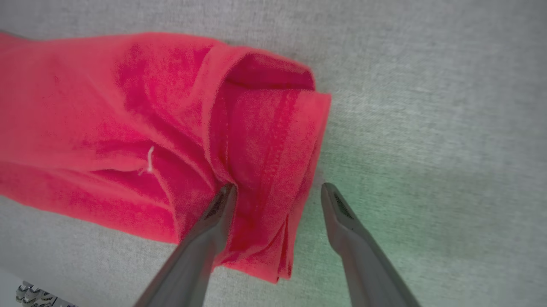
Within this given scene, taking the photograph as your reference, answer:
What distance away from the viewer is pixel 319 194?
10.8 cm

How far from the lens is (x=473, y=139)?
0.311 ft

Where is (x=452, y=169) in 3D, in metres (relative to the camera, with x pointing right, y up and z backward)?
(0.085, -0.008, -0.097)

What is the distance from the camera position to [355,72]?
0.099 meters

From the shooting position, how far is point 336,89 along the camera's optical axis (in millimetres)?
101

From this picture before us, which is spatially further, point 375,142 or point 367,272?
point 375,142

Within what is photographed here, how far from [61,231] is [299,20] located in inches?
8.34

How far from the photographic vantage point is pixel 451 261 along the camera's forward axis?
0.100 m

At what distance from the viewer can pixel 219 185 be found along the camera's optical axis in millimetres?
105

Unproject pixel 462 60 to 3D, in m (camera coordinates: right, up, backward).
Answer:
(0.087, 0.043, -0.093)

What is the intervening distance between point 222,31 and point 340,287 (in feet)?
0.491

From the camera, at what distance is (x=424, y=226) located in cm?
10.2

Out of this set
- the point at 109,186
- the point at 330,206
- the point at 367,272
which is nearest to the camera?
the point at 367,272

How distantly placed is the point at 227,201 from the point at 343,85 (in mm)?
76

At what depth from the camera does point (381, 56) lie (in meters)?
0.097

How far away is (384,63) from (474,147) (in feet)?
0.188

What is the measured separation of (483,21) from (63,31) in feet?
0.746

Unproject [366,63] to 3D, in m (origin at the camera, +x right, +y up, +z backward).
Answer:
(0.044, 0.042, -0.098)

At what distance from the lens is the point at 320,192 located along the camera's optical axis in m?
0.108

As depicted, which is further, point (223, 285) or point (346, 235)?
point (223, 285)

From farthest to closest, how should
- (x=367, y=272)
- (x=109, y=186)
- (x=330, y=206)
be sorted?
1. (x=109, y=186)
2. (x=330, y=206)
3. (x=367, y=272)

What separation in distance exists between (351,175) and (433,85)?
5.6 cm
